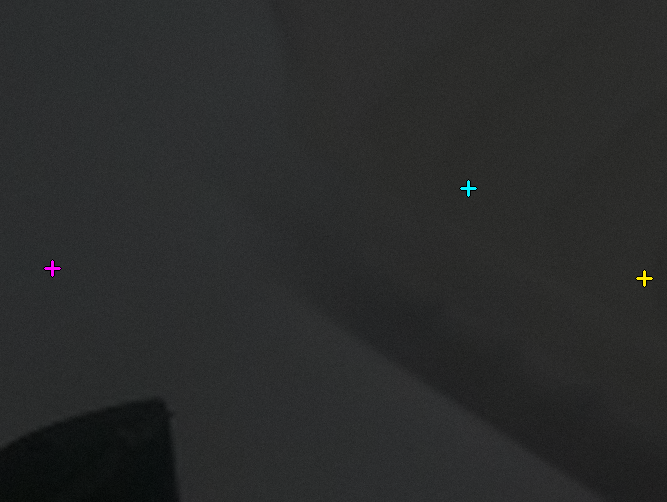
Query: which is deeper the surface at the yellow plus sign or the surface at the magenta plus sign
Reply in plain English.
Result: Of the surface at the yellow plus sign and the surface at the magenta plus sign, the one with the larger depth is the surface at the magenta plus sign.
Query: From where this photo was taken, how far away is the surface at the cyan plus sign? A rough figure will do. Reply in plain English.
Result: Looking through the camera, the surface at the cyan plus sign is about 22 cm away.
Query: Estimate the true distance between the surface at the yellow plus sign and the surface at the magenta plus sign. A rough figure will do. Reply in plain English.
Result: A straight line from the surface at the yellow plus sign to the surface at the magenta plus sign would be 18 cm long.
